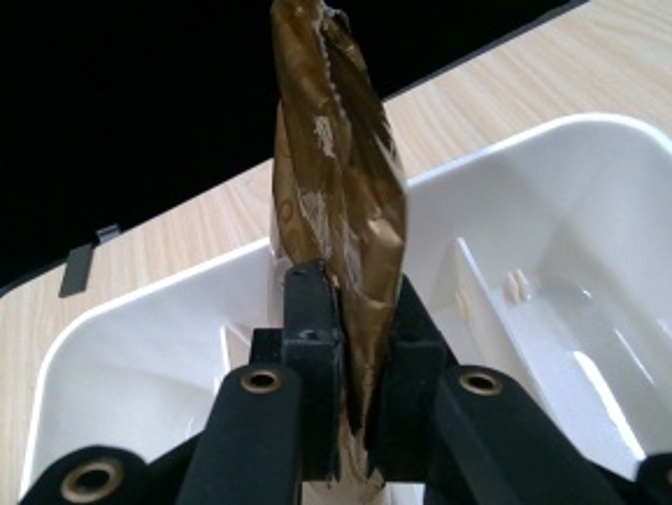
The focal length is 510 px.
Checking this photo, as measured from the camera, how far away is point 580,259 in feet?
0.751

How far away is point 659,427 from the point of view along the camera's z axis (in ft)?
0.655

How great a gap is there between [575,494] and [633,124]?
15.4 centimetres

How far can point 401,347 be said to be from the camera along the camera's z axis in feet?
0.252

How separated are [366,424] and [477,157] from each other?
0.128 m

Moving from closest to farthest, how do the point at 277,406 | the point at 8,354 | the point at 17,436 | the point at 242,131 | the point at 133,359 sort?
1. the point at 277,406
2. the point at 133,359
3. the point at 17,436
4. the point at 8,354
5. the point at 242,131

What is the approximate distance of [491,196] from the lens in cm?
20.0

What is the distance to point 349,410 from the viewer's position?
8.4cm

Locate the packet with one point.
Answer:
(338,203)

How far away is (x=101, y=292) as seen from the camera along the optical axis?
13.54 inches

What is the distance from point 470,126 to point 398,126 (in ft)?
0.154

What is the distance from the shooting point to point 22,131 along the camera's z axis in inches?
36.95

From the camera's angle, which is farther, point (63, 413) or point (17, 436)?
point (17, 436)

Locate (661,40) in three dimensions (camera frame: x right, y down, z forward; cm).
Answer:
(19.2, -12.6, 32.2)

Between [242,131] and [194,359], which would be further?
[242,131]

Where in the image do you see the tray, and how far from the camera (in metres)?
(610, 168), 0.188 metres

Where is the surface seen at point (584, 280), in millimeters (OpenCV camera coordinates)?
(109, 13, 234)

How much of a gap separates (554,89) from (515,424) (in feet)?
1.015

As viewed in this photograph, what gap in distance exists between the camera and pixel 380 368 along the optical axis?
0.080m
